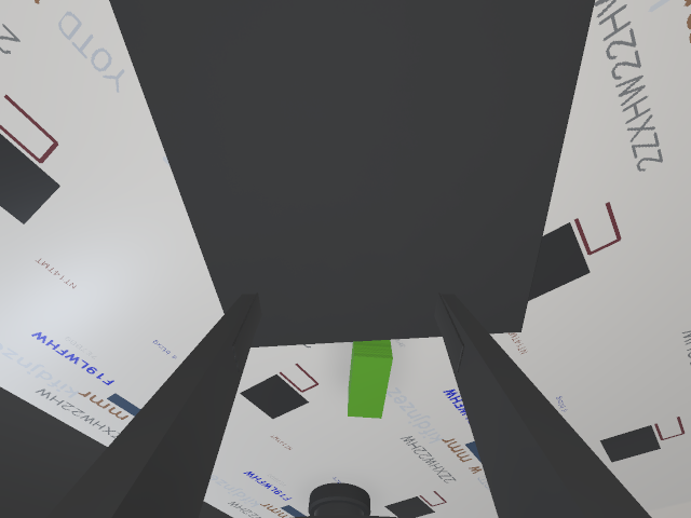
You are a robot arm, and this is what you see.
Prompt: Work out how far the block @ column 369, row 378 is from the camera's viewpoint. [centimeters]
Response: 28.7 cm

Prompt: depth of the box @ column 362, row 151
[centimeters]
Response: 15.4 cm

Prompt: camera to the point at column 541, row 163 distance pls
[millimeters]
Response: 154 mm

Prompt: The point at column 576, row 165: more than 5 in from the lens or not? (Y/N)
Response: Y

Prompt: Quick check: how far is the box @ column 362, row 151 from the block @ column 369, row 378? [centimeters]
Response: 21.2 cm

